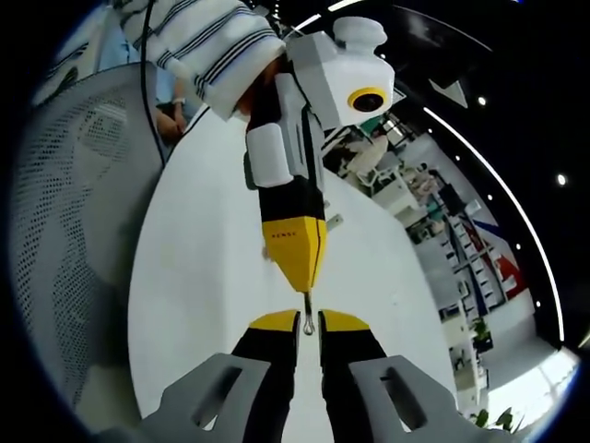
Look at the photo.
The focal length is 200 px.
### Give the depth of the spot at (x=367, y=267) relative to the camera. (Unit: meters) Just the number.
0.489

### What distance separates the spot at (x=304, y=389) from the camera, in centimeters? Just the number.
19.0

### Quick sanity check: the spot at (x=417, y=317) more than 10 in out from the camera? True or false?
true

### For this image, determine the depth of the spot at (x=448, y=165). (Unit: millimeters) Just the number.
4383

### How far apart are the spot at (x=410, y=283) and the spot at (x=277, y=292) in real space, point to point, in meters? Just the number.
0.640

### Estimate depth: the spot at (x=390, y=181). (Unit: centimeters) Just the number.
352.2

